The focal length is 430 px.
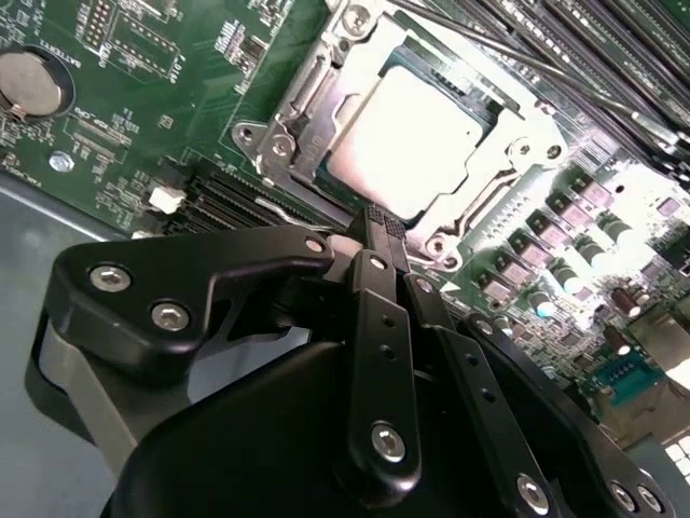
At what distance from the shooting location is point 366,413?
0.07m

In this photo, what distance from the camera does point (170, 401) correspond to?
0.07 meters

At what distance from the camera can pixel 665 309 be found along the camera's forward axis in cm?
18.3

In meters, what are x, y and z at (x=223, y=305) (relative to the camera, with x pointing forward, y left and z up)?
(0.094, 0.026, -0.011)

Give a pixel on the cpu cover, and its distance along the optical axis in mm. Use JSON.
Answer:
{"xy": [525, 121], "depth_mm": 141}

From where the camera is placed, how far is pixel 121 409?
6.5 cm

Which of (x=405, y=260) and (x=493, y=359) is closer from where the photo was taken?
(x=493, y=359)

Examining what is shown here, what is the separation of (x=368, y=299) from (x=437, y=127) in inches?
2.78

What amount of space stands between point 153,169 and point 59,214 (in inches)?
1.61

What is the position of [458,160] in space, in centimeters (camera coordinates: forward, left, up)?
(14.6, -3.9, 3.3)

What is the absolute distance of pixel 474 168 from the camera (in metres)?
0.15

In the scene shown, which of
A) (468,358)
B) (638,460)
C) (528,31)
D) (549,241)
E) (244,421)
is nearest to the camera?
(244,421)

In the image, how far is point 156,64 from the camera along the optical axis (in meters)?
0.14

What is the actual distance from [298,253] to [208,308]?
0.03 m

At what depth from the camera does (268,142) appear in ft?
0.48

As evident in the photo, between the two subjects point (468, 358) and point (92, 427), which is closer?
point (92, 427)

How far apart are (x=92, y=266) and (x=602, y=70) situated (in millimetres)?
154

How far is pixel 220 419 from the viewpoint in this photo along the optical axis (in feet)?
0.21
